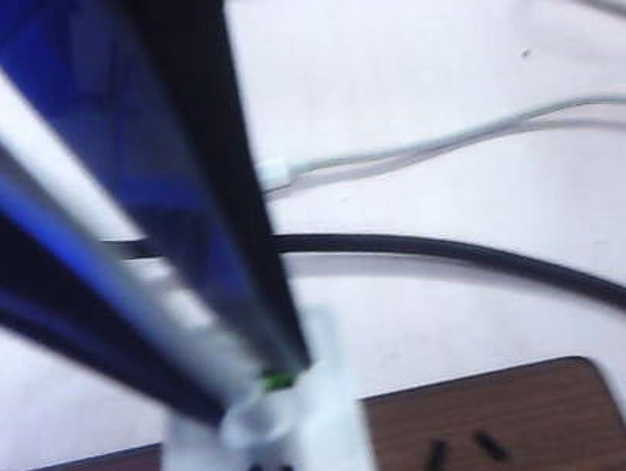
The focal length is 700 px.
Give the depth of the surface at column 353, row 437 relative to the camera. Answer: 122 millimeters
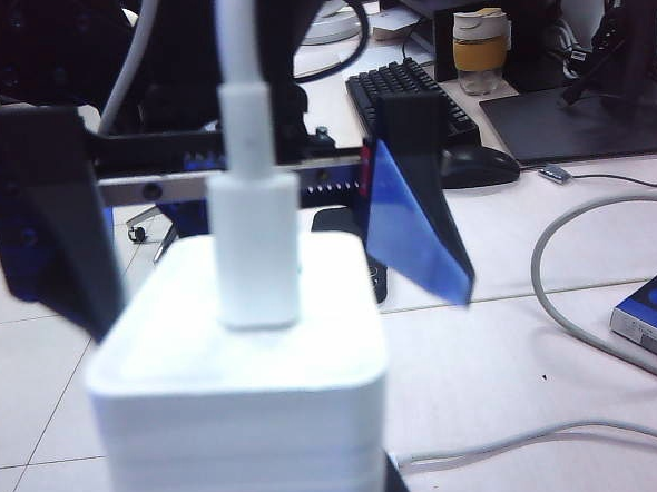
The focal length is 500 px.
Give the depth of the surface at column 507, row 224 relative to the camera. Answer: 550 millimeters
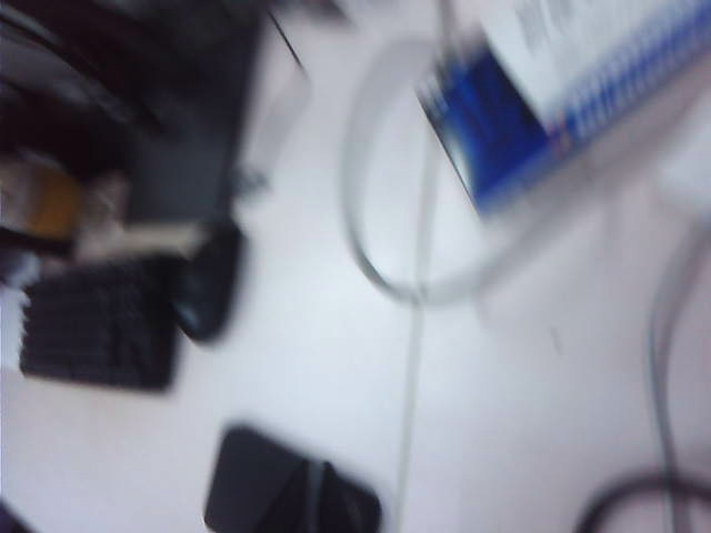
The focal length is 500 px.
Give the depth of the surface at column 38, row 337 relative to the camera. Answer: 690 millimeters
